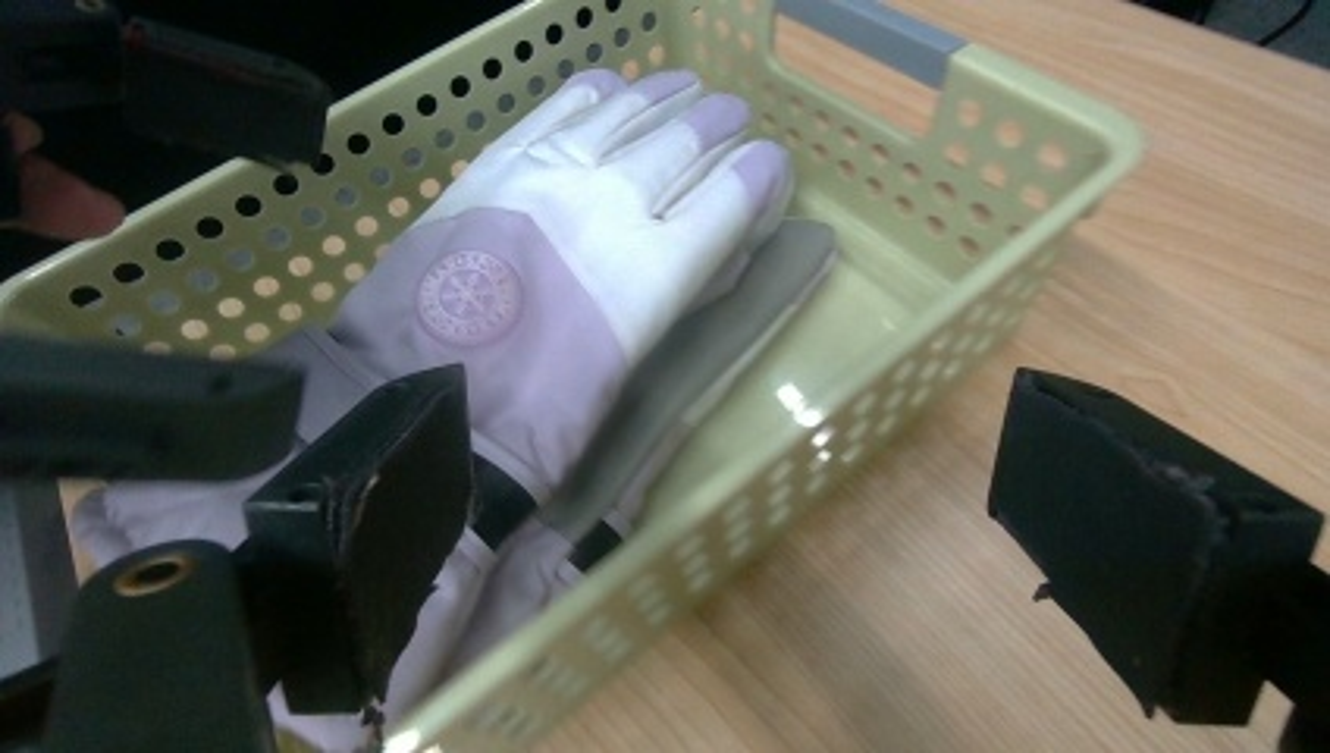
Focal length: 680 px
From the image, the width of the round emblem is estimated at 2.8 cm.
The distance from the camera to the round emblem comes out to 19.4 cm.
